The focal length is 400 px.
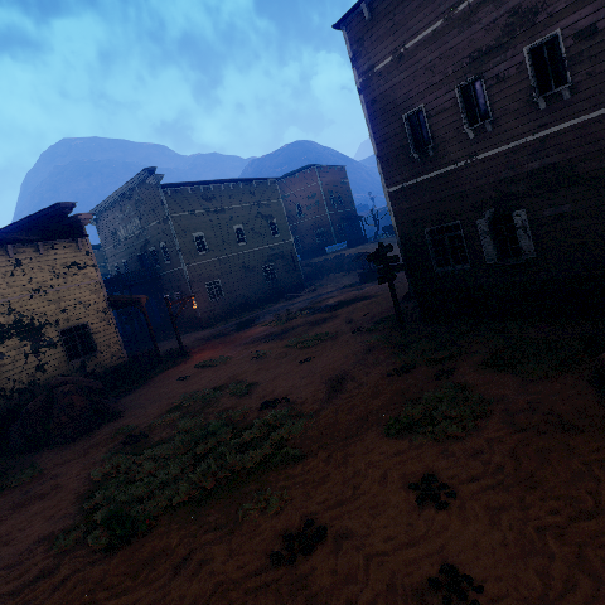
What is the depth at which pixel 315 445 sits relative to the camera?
8.16 m

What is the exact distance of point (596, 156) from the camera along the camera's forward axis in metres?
9.13

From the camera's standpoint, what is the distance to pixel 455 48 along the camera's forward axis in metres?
10.9

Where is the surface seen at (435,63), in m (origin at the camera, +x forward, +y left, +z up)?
(11.49, -3.98, 7.15)

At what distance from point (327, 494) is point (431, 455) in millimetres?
1785

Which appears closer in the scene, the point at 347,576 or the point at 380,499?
the point at 347,576

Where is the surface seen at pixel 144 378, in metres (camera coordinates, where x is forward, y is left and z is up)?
(19.54, 7.41, -3.53)

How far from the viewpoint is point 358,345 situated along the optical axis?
14075mm

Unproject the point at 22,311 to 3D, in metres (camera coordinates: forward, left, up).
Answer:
(16.05, 10.80, -0.31)

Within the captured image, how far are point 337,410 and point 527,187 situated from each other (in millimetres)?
7793

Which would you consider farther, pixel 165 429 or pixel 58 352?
pixel 58 352

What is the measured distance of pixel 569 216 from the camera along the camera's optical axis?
9990mm

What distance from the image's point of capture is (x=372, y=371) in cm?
1121

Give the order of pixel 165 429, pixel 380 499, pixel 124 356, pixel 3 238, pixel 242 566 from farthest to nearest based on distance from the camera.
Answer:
pixel 124 356 > pixel 3 238 > pixel 165 429 > pixel 380 499 > pixel 242 566

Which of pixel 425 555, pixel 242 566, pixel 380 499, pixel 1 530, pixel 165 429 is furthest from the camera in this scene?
pixel 165 429

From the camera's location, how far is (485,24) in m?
10.1

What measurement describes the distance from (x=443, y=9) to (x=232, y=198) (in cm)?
2604

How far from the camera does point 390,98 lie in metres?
13.1

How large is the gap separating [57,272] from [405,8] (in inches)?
655

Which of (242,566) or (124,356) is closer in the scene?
(242,566)

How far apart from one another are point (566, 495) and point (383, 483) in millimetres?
2427

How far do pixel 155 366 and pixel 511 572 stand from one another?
19.5 m

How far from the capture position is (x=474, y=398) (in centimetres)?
774
